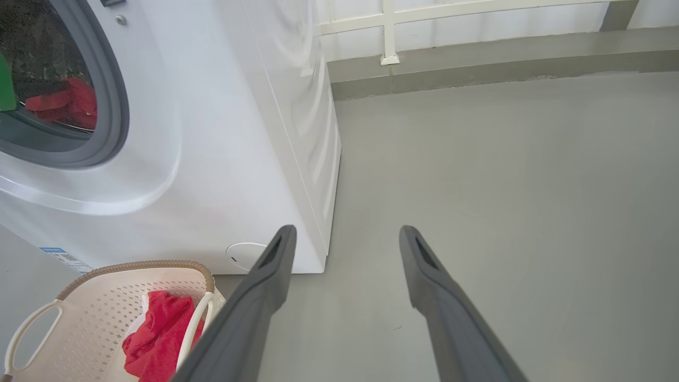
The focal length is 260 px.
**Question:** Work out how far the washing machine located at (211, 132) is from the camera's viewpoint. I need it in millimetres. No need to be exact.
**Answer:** 284 millimeters

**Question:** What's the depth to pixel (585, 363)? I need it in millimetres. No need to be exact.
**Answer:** 353 millimeters

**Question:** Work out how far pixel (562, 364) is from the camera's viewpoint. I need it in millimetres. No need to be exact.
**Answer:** 359 millimeters

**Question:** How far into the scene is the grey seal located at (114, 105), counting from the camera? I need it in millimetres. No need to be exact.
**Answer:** 287 millimeters

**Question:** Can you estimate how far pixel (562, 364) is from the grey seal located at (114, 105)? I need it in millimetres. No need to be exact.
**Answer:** 672 millimeters

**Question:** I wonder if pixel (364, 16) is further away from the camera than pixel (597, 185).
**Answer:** Yes

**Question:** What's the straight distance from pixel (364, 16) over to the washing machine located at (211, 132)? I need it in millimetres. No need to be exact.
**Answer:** 1003 millimeters

